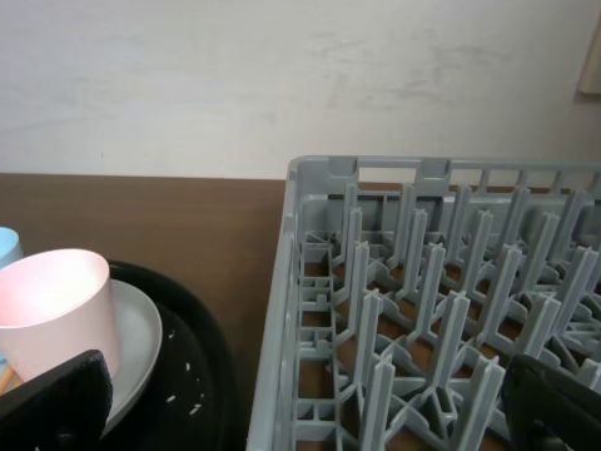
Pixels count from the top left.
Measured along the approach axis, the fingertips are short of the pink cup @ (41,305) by 16.0 cm.
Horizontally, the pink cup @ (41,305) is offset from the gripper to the left.
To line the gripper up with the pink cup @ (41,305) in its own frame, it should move 18.2 cm left and 9.7 cm down.
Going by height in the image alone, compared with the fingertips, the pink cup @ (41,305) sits higher.
